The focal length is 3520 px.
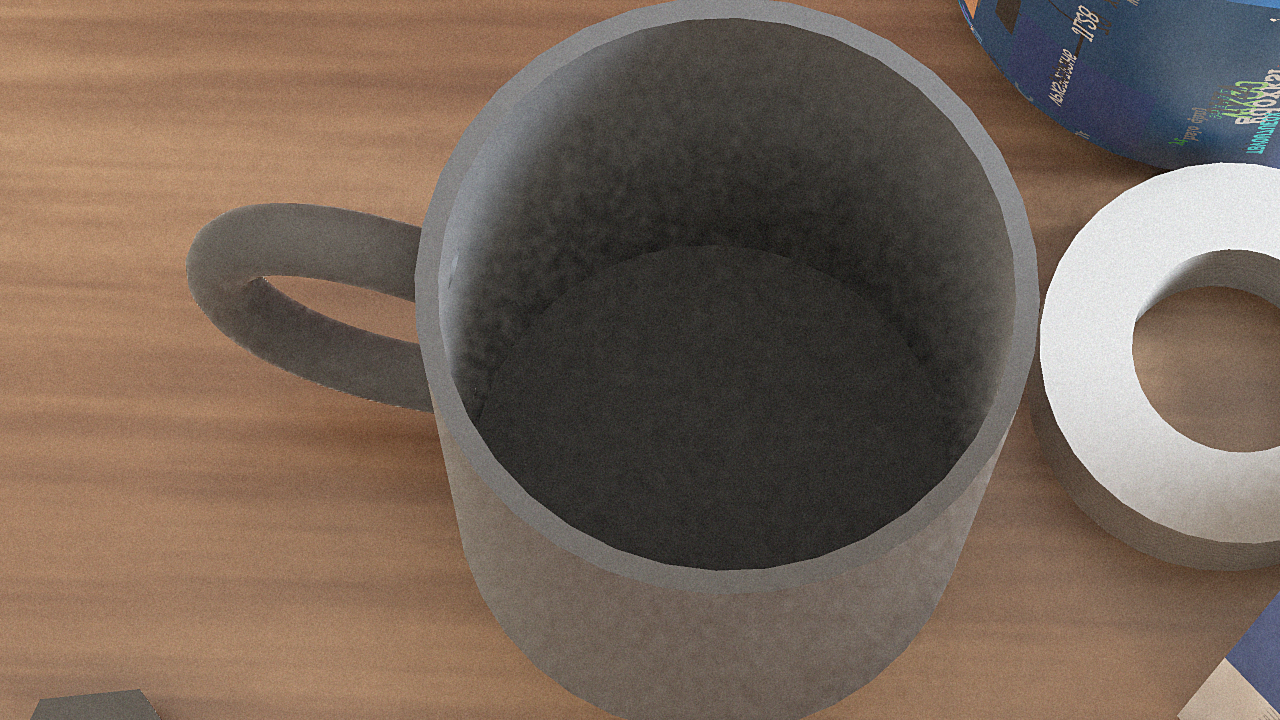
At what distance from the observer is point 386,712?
0.536 meters

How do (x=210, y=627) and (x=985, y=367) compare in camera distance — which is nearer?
(x=985, y=367)

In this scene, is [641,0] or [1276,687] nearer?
[1276,687]

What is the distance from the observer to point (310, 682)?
53.7 cm

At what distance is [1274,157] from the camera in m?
0.547

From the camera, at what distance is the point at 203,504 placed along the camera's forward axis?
54.5 cm

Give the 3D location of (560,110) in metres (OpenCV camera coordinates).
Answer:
(-0.011, -0.033, 0.472)

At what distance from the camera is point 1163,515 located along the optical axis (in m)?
0.525

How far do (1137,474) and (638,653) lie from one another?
89mm

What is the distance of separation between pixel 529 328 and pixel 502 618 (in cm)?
4.8

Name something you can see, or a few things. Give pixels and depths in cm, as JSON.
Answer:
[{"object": "mug", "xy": [688, 349], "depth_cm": 54.7}]

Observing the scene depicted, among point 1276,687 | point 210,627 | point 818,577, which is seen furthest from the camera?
point 210,627

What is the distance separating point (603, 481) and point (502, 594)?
39 mm

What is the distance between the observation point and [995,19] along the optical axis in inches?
21.45

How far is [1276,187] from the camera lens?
21.22 inches

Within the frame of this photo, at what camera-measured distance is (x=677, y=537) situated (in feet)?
1.769

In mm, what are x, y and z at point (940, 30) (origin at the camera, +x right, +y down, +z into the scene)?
(48, -53, 566)

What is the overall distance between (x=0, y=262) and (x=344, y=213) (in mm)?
108
